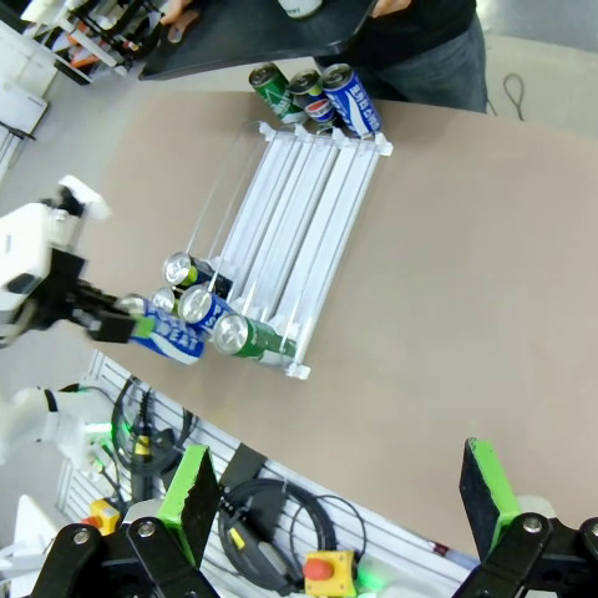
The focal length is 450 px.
camera-nearest of the rack near (x=279, y=239) and the green can near (x=241, y=336): The green can.
the blue can near (x=343, y=87) distance to camera: 0.59 m.
dist the blue can near (x=343, y=87) to the green can near (x=241, y=336): 0.37 m.
the green can near (x=241, y=336) physical width: 0.04 m.
